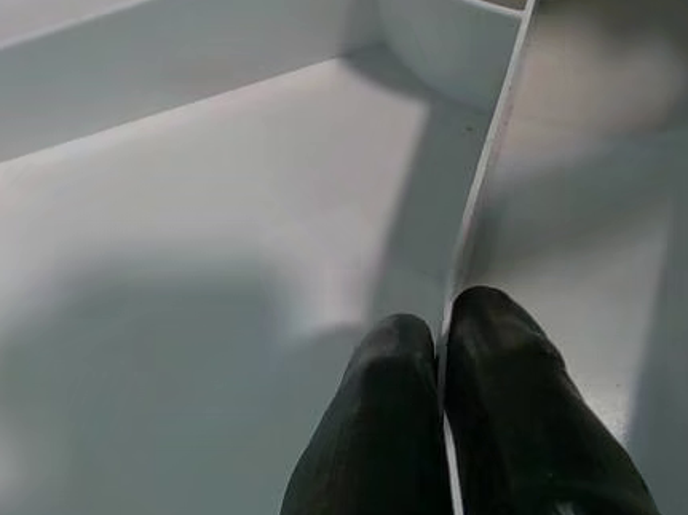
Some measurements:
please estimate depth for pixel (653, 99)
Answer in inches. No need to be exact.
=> 6
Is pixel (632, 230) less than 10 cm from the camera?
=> No.
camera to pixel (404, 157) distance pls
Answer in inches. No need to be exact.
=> 7
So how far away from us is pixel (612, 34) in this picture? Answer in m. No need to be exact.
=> 0.16
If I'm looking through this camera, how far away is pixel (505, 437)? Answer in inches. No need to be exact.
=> 3
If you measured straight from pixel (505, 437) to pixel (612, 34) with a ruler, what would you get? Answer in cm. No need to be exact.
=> 13
